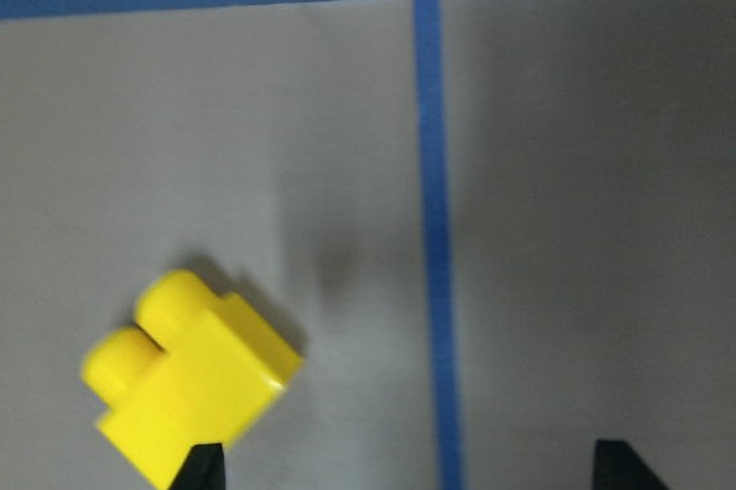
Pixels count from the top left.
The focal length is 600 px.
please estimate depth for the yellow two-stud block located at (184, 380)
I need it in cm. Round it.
21 cm

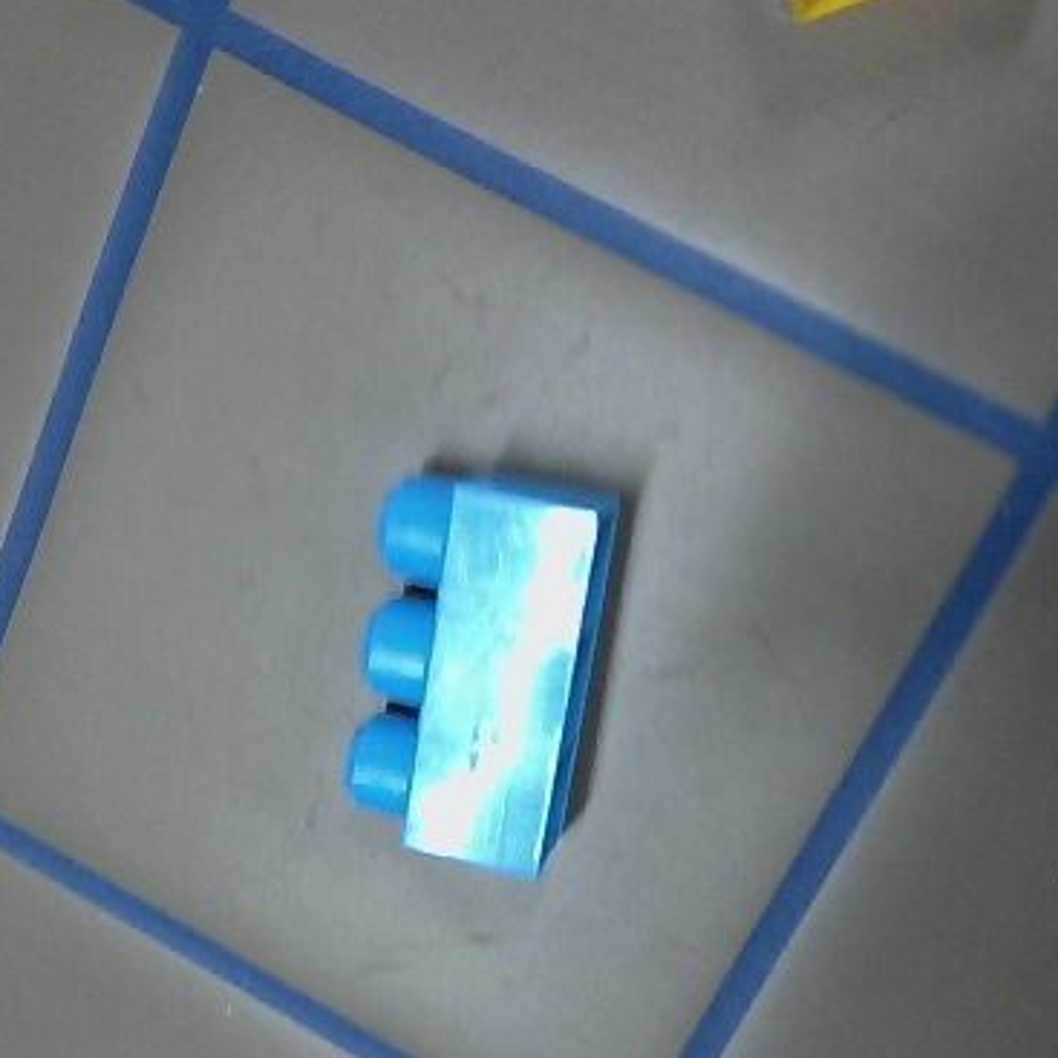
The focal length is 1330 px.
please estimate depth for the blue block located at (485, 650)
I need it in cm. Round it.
32 cm

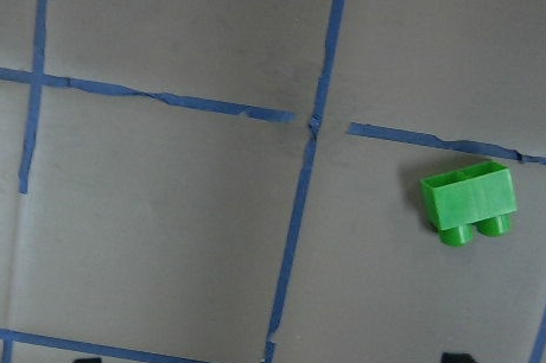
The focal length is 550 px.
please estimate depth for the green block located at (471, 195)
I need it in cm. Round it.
44 cm

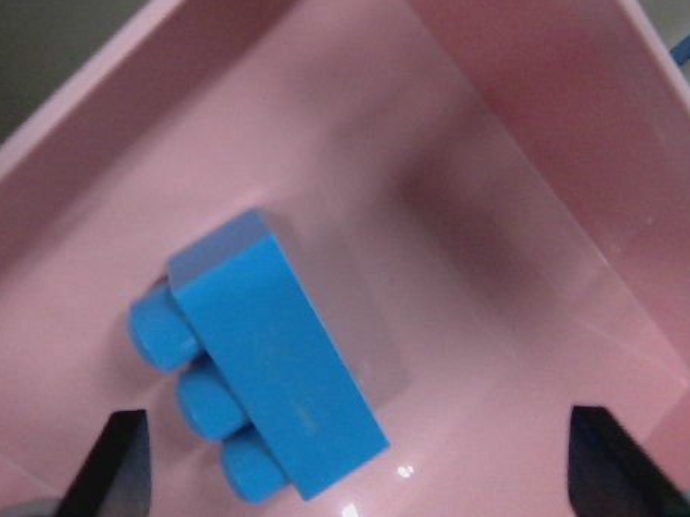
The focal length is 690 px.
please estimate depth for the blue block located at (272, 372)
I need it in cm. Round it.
23 cm

